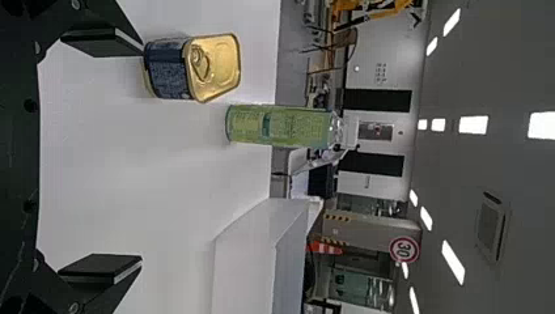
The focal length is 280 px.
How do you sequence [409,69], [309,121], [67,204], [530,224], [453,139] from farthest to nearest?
[409,69] → [453,139] → [530,224] → [309,121] → [67,204]

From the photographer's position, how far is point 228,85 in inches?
11.61

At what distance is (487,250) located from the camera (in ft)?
12.494

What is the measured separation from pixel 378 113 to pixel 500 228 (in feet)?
16.051

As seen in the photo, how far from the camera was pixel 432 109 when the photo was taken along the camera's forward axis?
7111mm

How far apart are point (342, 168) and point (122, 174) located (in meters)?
8.573

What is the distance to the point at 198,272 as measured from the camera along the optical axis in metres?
0.365

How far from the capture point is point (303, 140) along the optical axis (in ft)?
1.202

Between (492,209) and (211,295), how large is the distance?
14.896 feet

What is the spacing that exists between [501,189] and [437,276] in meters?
2.877

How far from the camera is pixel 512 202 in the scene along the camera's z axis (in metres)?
3.388

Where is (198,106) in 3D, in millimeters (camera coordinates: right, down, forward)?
(-93, -58, 330)

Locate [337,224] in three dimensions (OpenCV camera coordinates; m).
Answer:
(1.722, 1.996, 8.240)

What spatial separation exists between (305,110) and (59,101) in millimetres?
262

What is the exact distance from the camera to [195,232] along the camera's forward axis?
0.350 meters

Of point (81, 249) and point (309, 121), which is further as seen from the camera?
point (309, 121)

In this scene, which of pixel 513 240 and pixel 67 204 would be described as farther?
pixel 513 240

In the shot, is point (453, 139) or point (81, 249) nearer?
point (81, 249)

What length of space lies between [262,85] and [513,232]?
4.081 meters

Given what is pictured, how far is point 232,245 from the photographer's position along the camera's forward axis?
0.393m

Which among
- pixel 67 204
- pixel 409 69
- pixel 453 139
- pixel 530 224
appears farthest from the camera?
pixel 409 69

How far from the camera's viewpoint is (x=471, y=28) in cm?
520.1

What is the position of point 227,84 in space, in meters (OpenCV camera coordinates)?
(-0.052, -0.074, 0.293)
